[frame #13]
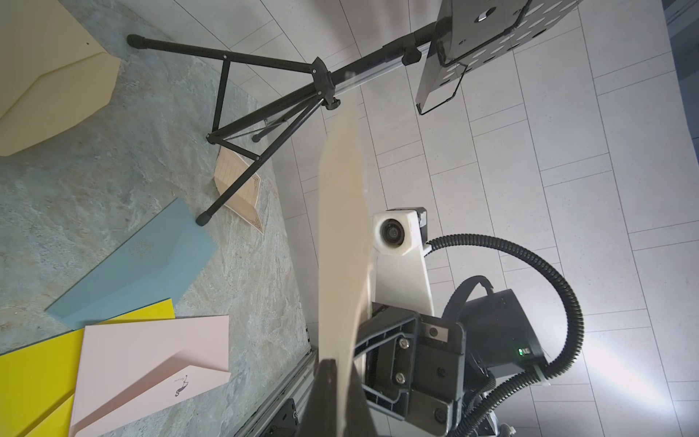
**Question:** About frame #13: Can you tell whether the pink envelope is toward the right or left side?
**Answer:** left

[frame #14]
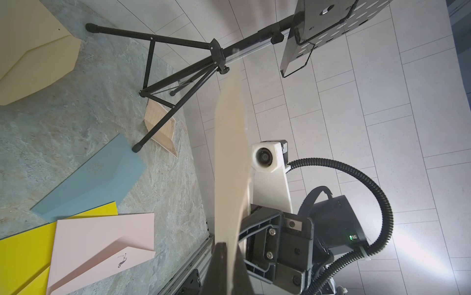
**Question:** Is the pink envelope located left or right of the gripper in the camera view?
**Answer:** left

